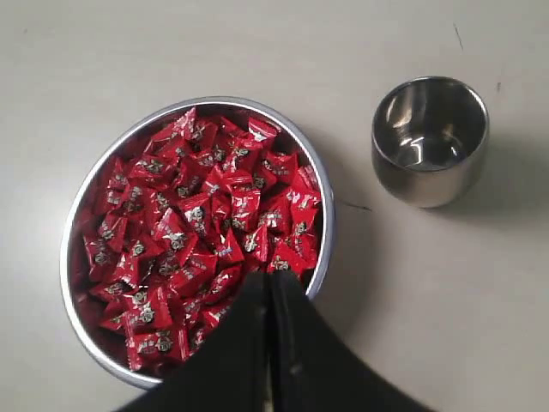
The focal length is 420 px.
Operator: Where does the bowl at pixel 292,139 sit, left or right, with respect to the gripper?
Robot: Confirmed: right.
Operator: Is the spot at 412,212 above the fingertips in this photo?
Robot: Yes.
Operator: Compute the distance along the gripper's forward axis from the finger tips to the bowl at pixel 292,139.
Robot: About 224 mm, forward only.
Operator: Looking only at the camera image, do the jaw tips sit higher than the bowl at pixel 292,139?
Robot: No.
